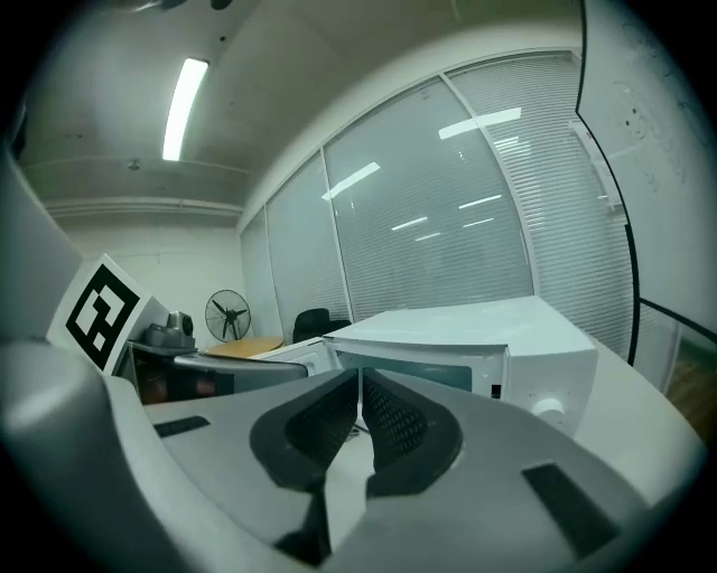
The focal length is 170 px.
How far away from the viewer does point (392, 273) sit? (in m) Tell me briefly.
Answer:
Its depth is about 1.000 m.
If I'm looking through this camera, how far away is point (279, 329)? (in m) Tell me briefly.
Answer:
It's roughly 1.894 m from the lens.
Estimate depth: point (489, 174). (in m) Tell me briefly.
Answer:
Roughly 0.624 m from the viewpoint.
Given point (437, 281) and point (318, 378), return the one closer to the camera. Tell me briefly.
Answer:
The closer one is point (318, 378).
